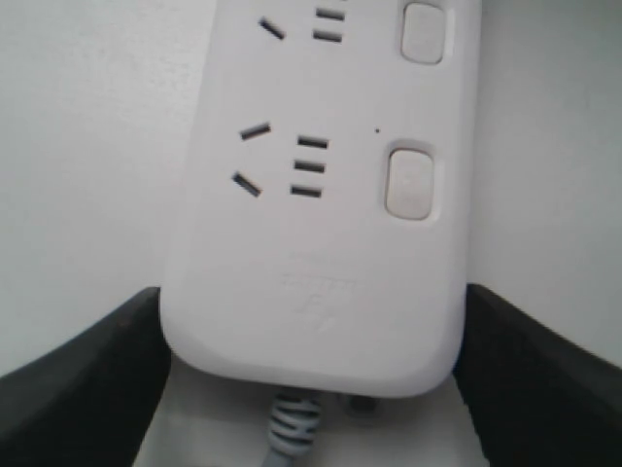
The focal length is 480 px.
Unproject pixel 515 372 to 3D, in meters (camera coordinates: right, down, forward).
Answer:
(0.035, 0.027, 0.082)

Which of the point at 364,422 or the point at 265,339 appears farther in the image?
the point at 364,422

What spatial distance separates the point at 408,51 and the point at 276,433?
0.317ft

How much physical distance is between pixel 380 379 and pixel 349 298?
0.018m

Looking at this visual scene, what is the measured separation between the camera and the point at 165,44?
0.497 ft

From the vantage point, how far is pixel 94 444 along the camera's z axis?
0.295 ft

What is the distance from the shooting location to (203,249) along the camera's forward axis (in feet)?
0.344

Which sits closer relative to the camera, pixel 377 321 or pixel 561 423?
pixel 561 423

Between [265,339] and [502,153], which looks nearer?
[265,339]

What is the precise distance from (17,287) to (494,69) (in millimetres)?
158

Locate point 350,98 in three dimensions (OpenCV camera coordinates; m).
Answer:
(0.010, -0.028, 0.116)

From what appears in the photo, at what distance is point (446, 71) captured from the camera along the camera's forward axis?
0.399 ft

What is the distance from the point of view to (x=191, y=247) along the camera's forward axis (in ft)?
0.344

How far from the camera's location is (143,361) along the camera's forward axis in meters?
0.109

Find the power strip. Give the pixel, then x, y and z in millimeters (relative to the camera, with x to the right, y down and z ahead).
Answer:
(321, 244), at (3, 7, 107)

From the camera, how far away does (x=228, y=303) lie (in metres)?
0.102

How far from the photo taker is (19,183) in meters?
0.138

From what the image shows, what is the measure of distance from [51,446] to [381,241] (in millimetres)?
72
